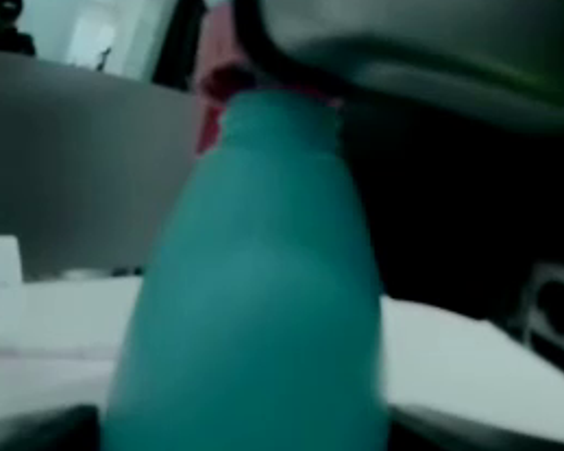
- Is the teal spray bottle near (242, 430) nearer the camera than the spot at pixel (70, 214), or is it the reverse?
- the teal spray bottle near (242, 430)
- If I'm looking through this camera, how far away is the spot at pixel (445, 354)?
- 29.9 cm
- Is the spot at pixel (114, 125) or is the spot at pixel (68, 364) the farther one from the camera?
- the spot at pixel (114, 125)
- What's the z-distance of the spot at pixel (103, 181) from the camera?
- 34.8 cm
- How far off is the teal spray bottle near (242, 430) from the spot at pixel (103, 181)?
- 37.0 cm
- What's the camera depth reading for the spot at pixel (57, 236)?
- 31.7 cm
- How far does the camera sit from the spot at pixel (25, 214)?
- 28.8 cm
